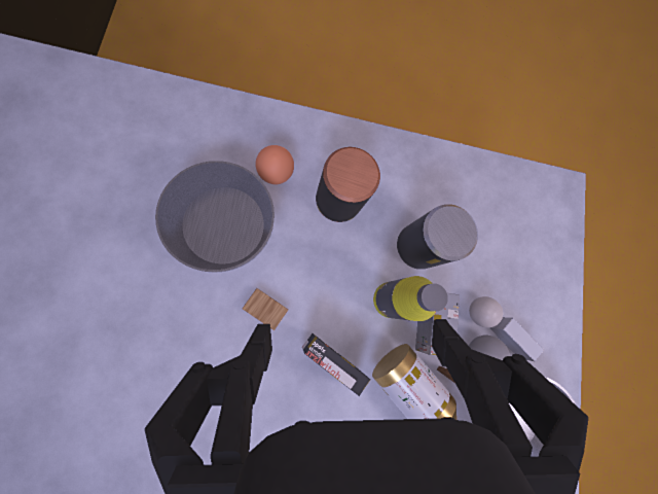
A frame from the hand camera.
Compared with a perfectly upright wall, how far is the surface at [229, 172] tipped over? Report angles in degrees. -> ~12°
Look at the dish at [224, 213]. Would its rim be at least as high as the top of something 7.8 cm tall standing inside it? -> nope
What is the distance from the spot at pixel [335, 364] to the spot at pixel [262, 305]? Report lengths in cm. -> ~13.3 cm
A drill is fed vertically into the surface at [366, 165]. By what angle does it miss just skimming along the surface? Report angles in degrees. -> ~90°
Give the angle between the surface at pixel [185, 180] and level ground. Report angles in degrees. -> ~80°
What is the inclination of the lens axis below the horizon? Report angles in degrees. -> ~77°
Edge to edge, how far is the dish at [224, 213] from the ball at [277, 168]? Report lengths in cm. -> ~1.5 cm
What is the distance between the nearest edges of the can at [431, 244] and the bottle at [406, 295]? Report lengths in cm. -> ~3.3 cm
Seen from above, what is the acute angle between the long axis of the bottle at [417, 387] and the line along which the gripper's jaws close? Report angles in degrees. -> ~50°
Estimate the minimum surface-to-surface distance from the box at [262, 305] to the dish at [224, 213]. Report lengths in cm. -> ~3.9 cm
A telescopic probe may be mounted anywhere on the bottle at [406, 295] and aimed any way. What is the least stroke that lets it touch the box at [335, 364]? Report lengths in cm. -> ~8.3 cm
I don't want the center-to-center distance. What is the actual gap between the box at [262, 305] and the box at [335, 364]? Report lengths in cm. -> ~4.6 cm
